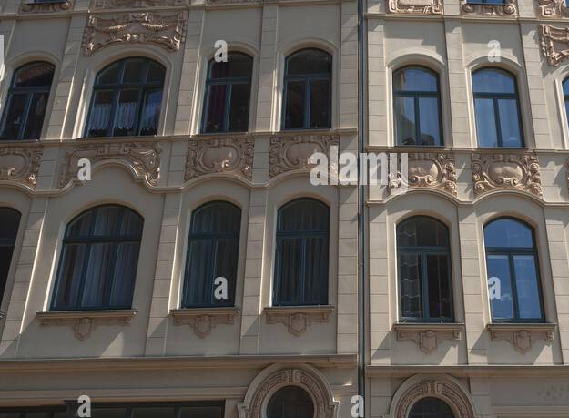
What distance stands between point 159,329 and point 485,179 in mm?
7776

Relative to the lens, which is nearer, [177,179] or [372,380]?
[372,380]

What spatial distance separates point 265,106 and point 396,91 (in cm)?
322

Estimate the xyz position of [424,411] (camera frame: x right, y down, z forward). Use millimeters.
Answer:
(2767, 3983, 12844)

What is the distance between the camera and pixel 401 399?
1279cm

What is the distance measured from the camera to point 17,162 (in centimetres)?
1663

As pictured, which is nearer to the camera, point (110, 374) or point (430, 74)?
point (110, 374)

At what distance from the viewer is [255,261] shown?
565 inches

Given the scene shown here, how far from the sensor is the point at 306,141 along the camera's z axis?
612 inches

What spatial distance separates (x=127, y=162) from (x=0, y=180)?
119 inches

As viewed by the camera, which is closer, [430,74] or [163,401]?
[163,401]

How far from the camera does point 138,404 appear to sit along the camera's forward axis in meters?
13.8

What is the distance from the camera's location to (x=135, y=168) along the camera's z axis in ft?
52.0

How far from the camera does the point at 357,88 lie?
628 inches

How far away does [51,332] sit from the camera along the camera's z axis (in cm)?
1452

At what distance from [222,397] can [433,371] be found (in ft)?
13.8

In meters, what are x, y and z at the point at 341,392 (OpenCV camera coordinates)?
(1.14, 3.60, 12.94)

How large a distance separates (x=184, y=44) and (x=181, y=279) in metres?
6.38

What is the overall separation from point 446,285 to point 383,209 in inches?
85.1

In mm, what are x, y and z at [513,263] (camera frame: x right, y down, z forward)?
(4969, 1189, 13998)

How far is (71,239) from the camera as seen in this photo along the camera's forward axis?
51.3 feet
